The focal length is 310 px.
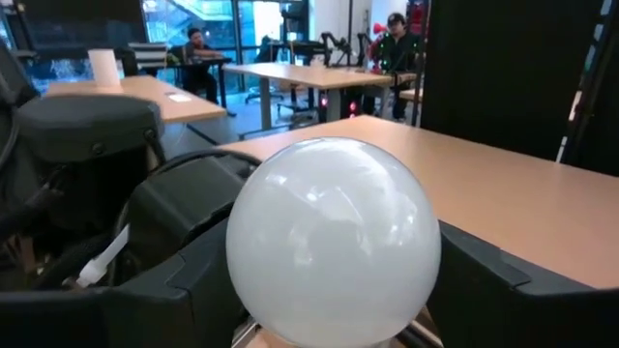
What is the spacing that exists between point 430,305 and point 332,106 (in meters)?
2.91

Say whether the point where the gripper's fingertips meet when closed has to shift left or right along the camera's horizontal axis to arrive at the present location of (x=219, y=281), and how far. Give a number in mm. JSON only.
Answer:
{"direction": "left", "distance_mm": 32}

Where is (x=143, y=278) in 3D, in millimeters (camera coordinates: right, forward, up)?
(-33, 64, -21)

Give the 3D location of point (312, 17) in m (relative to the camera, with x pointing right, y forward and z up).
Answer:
(0.081, 5.144, 2.515)

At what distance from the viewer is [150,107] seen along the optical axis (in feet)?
0.57

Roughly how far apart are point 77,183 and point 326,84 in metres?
2.35

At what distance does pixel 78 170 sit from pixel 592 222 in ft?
2.63

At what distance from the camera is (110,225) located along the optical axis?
0.596ft

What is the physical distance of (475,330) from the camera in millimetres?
71

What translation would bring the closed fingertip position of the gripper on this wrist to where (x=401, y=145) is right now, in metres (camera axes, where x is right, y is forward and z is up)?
(0.285, 0.894, 0.105)

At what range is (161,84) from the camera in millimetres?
2330

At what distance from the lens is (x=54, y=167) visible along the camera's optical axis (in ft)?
0.54

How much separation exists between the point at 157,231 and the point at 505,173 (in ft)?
2.89

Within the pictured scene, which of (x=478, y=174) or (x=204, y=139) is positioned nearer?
(x=478, y=174)

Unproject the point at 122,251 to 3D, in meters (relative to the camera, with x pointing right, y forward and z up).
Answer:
(-0.091, 0.154, -0.039)

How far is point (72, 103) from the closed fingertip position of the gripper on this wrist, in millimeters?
157

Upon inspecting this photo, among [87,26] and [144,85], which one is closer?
[144,85]

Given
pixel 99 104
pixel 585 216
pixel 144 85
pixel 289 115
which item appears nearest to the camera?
pixel 99 104

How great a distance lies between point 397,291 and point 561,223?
2.309 ft

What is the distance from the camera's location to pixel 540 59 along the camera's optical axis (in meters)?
0.96

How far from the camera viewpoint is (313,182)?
0.08 meters

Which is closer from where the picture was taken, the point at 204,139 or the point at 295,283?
the point at 295,283

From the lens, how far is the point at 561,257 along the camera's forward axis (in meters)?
0.51

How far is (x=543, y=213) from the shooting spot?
2.086ft

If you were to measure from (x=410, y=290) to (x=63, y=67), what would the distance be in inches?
180.98

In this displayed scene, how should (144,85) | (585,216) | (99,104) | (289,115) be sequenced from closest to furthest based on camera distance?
(99,104) → (585,216) → (144,85) → (289,115)

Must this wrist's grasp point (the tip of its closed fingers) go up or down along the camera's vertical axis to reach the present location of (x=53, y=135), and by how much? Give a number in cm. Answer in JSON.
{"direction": "up", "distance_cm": 3.6}
